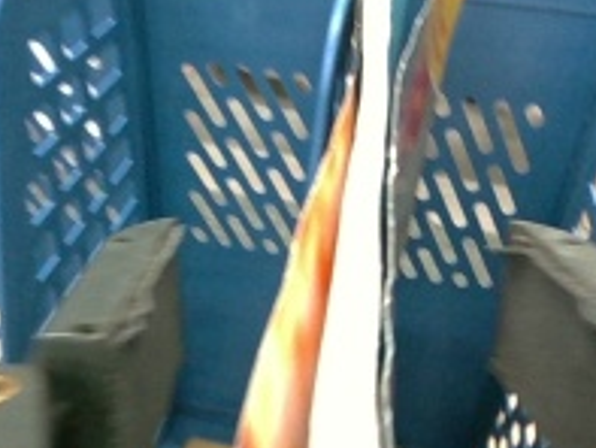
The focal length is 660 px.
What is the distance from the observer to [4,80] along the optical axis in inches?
6.37

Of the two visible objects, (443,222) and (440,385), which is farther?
(440,385)

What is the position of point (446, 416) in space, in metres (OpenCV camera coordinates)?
(0.074, 0.096, 0.329)

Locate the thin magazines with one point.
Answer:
(355, 319)

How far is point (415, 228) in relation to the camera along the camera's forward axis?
0.266 m

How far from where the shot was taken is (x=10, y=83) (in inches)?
6.49

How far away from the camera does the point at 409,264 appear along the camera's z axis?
278 mm

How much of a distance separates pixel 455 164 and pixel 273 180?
0.072 meters

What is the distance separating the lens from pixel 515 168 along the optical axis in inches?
9.49

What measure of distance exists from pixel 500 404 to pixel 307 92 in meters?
0.166

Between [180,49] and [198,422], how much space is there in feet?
0.709

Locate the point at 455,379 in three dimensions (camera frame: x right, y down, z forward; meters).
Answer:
(0.074, 0.074, 0.312)

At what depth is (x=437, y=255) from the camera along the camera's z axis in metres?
0.272

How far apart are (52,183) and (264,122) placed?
0.086 meters

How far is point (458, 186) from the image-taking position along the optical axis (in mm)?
251

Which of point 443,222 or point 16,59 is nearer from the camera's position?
point 16,59

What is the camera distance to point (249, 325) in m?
0.319

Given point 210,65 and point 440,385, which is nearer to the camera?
point 210,65
